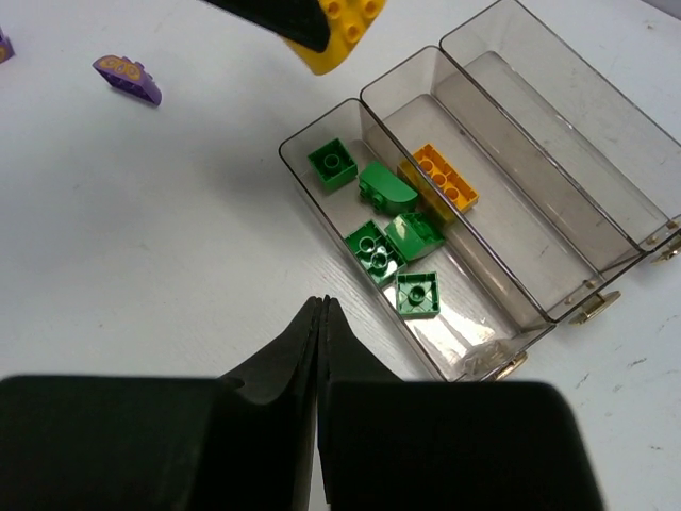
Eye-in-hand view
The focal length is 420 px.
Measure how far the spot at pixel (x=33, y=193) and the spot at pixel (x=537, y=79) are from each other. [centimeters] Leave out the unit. 49.5
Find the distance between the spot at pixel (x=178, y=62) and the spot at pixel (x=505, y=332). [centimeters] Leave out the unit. 41.6
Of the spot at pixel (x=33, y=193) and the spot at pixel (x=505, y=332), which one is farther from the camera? spot at pixel (x=33, y=193)
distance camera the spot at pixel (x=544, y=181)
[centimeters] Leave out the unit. 32.7
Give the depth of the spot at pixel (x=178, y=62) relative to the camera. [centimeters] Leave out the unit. 43.5
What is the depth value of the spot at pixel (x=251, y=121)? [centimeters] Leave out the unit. 40.5
